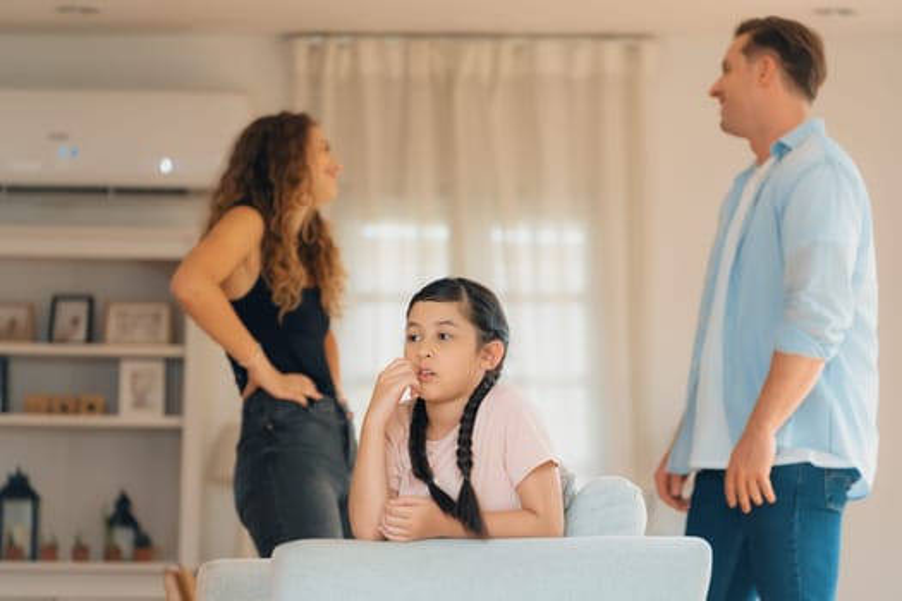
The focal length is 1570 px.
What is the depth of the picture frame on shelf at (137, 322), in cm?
564.8
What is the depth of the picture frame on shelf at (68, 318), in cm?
569.5
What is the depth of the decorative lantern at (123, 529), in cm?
558.6
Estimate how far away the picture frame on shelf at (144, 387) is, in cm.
558.2
